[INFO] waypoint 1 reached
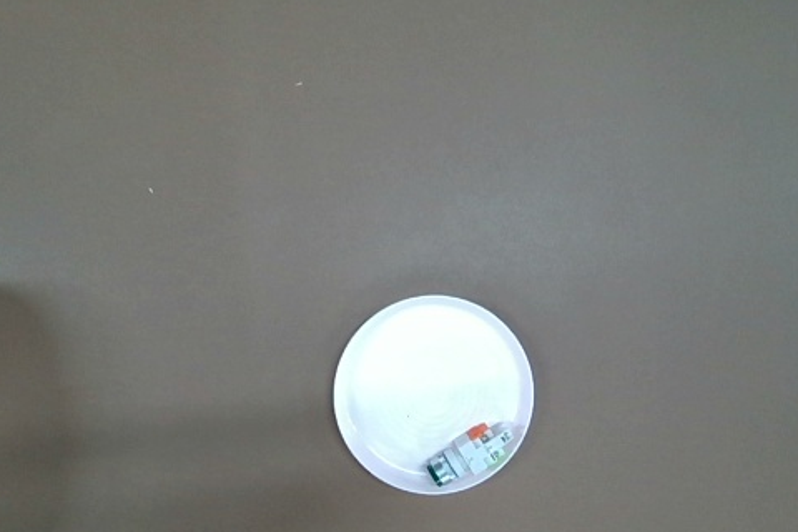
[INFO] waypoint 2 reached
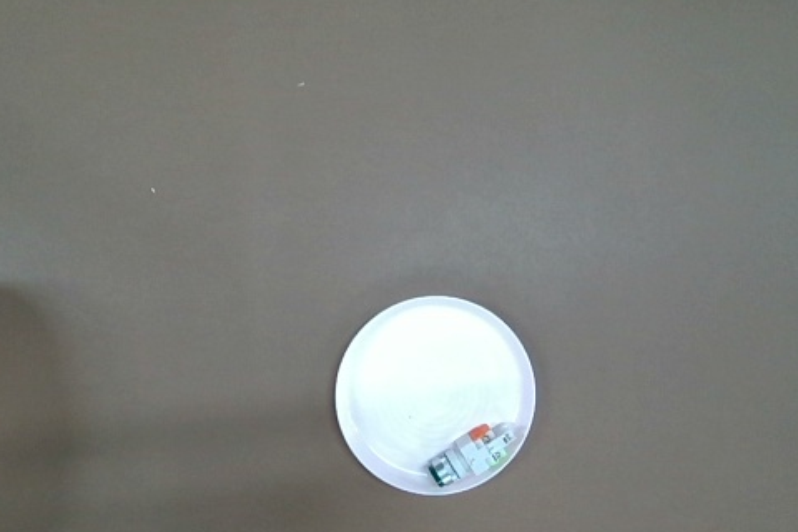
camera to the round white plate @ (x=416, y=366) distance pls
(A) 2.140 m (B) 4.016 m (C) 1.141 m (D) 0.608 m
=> (D) 0.608 m
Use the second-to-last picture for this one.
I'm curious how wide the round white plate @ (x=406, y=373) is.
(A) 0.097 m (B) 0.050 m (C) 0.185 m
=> (C) 0.185 m
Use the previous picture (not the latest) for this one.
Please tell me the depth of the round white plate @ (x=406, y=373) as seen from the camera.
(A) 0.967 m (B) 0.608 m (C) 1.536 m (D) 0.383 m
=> (B) 0.608 m
